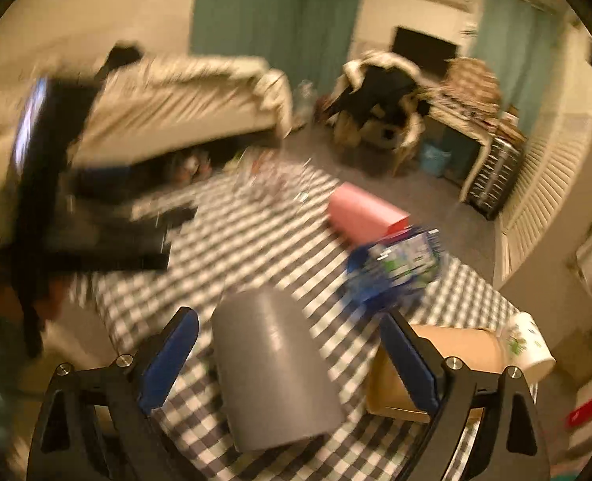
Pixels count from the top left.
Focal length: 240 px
Query: Is point x=200, y=50 further away from the camera than the grey cup at x=274, y=369?
[A] No [B] Yes
Result: B
Query: How far is point x=391, y=164 from me, looking through this camera?
[A] 1.27 meters [B] 2.04 meters
Result: B
Query: How far is point x=135, y=168 to the grey cup at x=274, y=369?
[A] 2.20 meters [B] 1.45 meters [C] 3.33 meters
Result: B
